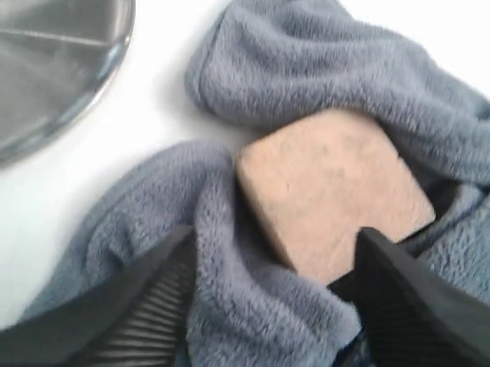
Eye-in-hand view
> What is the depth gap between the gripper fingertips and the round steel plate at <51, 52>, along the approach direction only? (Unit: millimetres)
216 millimetres.
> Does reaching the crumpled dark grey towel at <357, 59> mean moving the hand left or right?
Right.
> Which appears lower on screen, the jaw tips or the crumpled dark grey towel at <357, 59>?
The jaw tips.
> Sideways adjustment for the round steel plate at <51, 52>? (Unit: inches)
Left: 6.2 inches.
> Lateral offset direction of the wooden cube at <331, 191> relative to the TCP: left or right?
Right.
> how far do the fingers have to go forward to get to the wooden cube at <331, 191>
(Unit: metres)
0.093 metres.
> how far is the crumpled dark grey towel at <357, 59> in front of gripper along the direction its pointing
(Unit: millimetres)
145 millimetres.
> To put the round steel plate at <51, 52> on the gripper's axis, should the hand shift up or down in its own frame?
Up.
